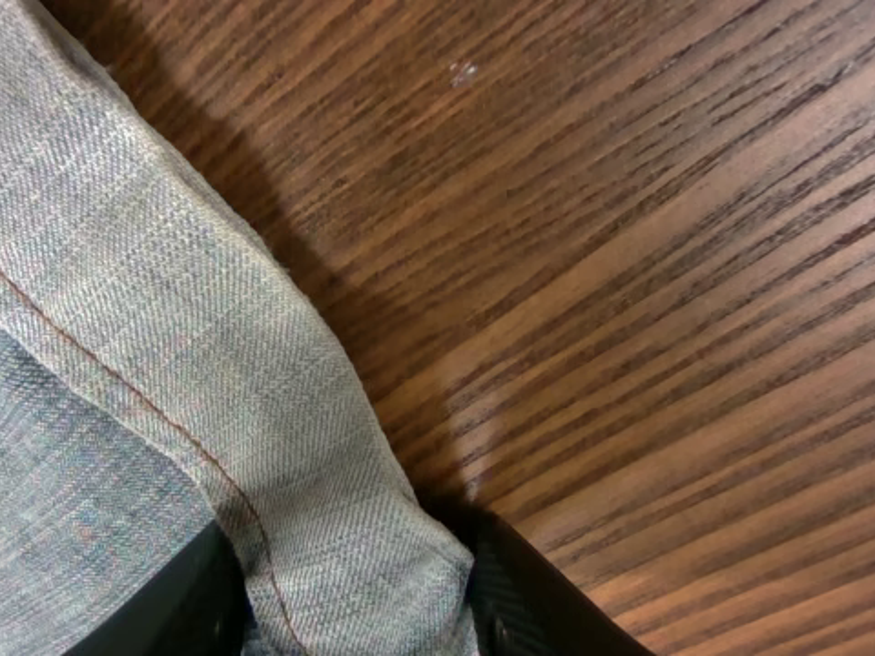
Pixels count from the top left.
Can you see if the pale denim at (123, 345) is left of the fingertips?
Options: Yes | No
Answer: Yes
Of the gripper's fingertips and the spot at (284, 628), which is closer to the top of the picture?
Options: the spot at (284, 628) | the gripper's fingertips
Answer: the gripper's fingertips
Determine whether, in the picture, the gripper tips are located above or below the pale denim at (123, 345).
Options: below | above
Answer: below
